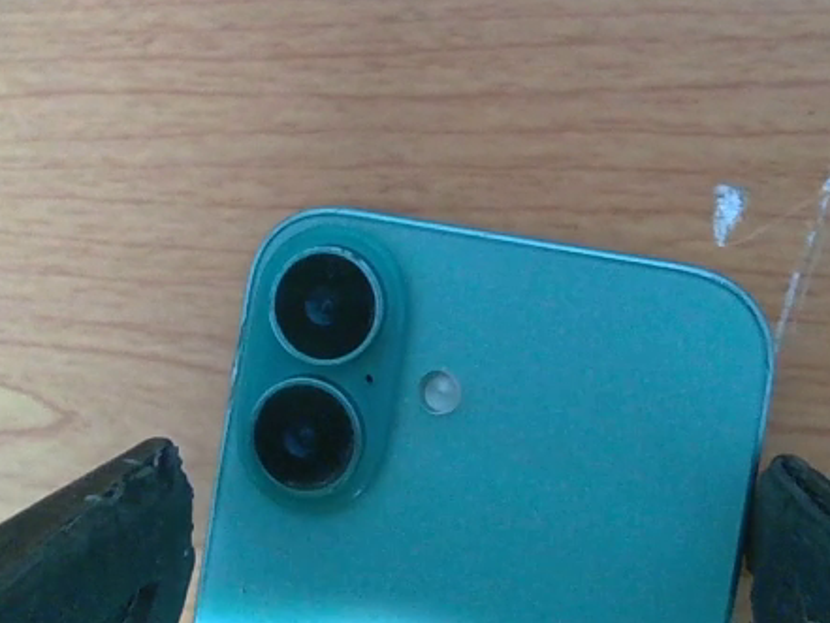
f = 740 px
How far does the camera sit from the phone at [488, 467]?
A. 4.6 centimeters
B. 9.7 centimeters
B.
